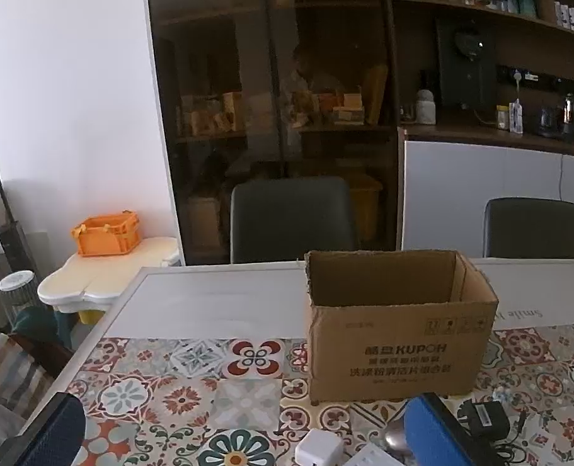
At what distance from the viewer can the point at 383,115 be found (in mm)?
1343

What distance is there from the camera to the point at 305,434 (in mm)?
426

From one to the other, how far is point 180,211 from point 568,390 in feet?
4.520

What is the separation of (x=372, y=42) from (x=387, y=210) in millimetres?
645

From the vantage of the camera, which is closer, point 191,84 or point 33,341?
point 33,341

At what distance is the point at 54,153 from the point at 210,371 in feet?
5.712

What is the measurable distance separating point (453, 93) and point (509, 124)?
27.2cm

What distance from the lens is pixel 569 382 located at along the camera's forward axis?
45.2 cm

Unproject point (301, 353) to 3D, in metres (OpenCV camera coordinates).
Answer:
(0.024, 0.186, 0.582)

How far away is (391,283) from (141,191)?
5.003ft

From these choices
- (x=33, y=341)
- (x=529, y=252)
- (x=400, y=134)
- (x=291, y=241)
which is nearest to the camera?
(x=33, y=341)

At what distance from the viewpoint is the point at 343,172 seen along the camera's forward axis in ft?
4.889

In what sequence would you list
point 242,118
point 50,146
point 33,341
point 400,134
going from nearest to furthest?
point 33,341
point 400,134
point 242,118
point 50,146

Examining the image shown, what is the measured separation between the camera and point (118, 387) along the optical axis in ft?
1.670

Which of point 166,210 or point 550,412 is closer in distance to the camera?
point 550,412

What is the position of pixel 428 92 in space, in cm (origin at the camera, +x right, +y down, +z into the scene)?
(56.4, -56.8, 139.9)

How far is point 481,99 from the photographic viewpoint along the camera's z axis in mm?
1475

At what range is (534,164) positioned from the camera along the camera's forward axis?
3.951ft

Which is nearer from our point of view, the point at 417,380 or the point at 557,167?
the point at 417,380

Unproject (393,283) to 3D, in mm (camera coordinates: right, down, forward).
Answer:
(163, 73, 572)

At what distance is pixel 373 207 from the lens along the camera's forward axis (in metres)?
1.492

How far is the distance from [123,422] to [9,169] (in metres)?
1.992

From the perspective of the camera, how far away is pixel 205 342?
2.027 feet
